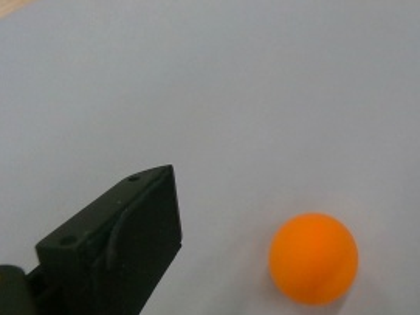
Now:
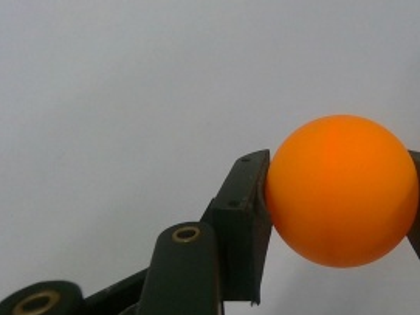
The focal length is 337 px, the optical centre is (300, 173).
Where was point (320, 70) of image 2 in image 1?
[351, 108]
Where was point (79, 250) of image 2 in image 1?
out of view
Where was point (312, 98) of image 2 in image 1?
[344, 139]
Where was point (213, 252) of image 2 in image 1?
on the gripper
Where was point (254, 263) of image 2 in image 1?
on the gripper
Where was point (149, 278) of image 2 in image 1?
on the gripper
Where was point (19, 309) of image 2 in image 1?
on the gripper
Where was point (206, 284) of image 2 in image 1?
on the gripper
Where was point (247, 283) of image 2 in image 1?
on the gripper
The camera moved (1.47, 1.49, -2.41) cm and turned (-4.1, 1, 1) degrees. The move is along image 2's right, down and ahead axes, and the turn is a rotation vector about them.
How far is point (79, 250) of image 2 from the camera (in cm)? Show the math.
Match in image 1: out of view, so can't triangulate
Depth ≈ 17.1 cm
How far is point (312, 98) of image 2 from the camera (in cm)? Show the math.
Match in image 1: (344, 139)
Lens distortion: small
Without the rotation = (344, 139) rotated by (4.1, -1, -1) degrees = (338, 114)
Parallax in x = 338 − 312 = 26 px
Pixels from centre = 338 − 300 = 38 px
Depth = (focal length × move right − pixels from centre × move ahead) / parallax = (337 × 1.47 − 38 × (-2.41)) / 26 = (495.39 − (-91.58)) / 26 = 586.97 / 26 = 22.6 cm
